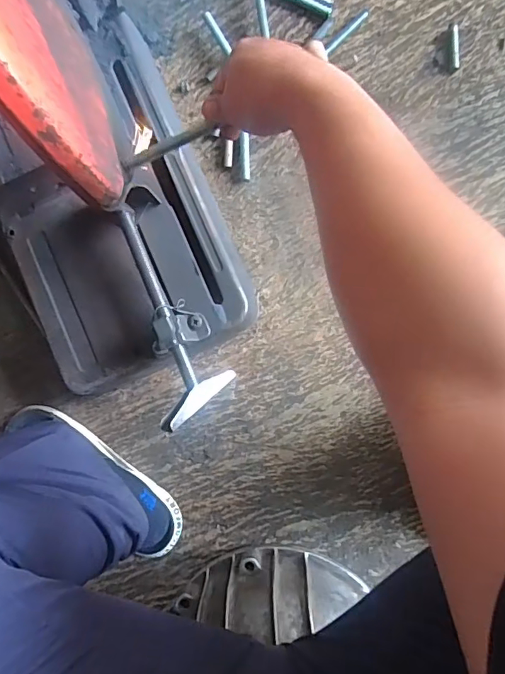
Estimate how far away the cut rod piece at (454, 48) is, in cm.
61.4
